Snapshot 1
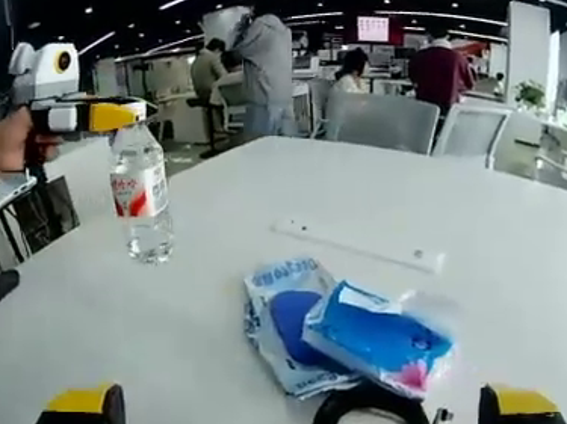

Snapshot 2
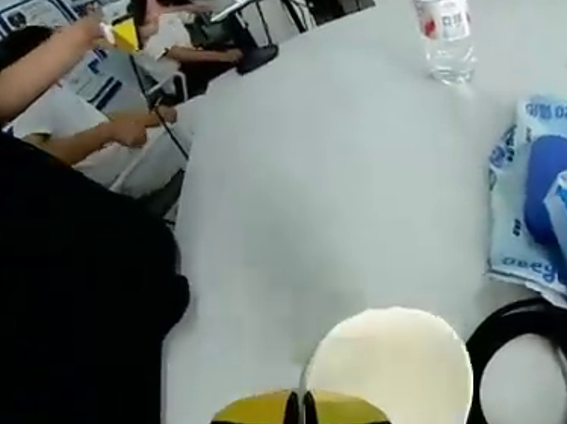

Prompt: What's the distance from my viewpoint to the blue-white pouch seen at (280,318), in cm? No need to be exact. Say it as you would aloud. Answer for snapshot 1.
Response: Thirty-six centimetres.

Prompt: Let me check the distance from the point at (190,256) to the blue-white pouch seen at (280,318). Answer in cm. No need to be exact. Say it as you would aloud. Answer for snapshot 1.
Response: Twenty-three centimetres.

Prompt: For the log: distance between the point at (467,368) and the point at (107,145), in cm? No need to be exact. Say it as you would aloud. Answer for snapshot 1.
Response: Two hundred forty-two centimetres.

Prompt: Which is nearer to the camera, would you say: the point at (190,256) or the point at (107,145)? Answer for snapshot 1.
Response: The point at (190,256).

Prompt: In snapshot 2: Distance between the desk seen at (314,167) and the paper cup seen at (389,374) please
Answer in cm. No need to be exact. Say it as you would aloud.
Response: Twenty-six centimetres.

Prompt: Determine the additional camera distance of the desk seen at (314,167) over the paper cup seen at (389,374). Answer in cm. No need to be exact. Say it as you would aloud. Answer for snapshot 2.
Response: Twenty-three centimetres.

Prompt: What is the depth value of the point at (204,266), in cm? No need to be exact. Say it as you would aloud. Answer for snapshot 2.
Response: Thirty-three centimetres.

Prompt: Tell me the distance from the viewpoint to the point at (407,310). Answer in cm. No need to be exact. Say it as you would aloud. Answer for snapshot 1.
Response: Twenty-eight centimetres.

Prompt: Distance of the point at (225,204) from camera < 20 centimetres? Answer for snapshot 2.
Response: Nope.

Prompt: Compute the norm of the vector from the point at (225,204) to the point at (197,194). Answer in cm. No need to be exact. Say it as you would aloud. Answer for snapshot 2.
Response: Seven centimetres.

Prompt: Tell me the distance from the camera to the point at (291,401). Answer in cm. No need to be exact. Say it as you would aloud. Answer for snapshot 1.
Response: Twenty-eight centimetres.

